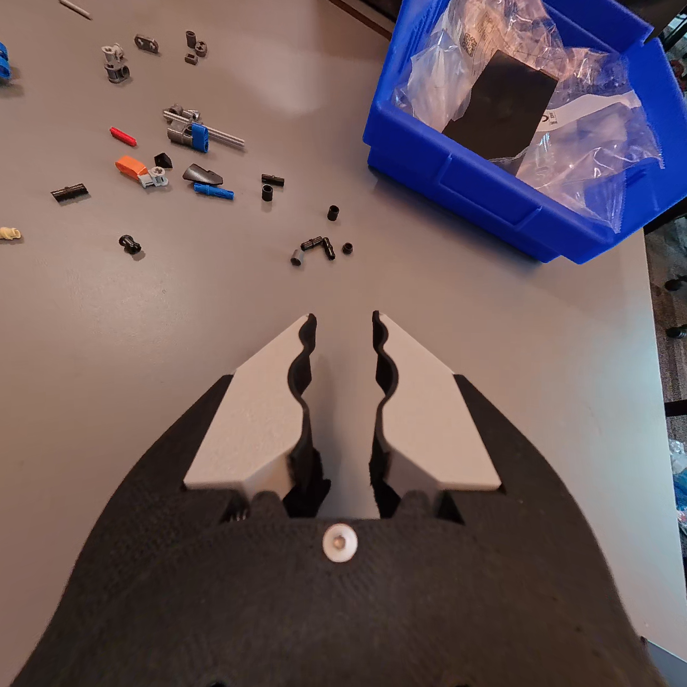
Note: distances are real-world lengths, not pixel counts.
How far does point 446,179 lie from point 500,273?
9.1 centimetres

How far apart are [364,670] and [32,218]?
0.234 metres

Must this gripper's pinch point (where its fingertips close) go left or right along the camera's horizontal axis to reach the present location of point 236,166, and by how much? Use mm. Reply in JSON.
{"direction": "left", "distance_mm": 78}

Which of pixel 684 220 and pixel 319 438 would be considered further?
pixel 684 220

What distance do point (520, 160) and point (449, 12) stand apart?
0.164m

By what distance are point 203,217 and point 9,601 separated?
19.5 centimetres

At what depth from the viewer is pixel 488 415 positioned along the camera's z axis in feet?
0.260

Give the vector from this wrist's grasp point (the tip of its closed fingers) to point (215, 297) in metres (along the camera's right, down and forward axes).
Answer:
(-0.075, -0.012, 0.016)

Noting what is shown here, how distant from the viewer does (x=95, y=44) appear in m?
0.214

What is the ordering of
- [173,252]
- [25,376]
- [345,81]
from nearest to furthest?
[25,376] < [173,252] < [345,81]

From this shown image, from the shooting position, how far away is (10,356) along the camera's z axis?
0.428 ft

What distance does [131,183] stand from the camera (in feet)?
0.592

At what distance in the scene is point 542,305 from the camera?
0.808 feet

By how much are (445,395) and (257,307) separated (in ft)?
0.413

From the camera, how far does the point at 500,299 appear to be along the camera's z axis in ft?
0.771

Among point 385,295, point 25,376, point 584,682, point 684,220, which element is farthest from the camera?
point 684,220

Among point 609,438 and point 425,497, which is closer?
point 425,497

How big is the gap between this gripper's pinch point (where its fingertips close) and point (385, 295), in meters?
0.062

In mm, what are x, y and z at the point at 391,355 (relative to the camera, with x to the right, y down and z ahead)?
(17, 4, 101)

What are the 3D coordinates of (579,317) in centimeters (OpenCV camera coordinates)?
(20.8, -2.3, 25.4)

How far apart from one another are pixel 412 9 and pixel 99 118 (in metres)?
0.210

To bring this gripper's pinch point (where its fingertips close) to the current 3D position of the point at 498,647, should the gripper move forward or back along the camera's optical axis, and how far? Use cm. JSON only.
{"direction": "back", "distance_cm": 11.3}

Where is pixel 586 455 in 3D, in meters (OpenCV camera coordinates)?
(0.169, 0.078, 0.200)

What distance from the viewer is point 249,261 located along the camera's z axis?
0.602ft

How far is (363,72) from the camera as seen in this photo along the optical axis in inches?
12.01

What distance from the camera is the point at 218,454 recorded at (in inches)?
2.68

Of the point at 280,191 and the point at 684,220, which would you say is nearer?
the point at 280,191
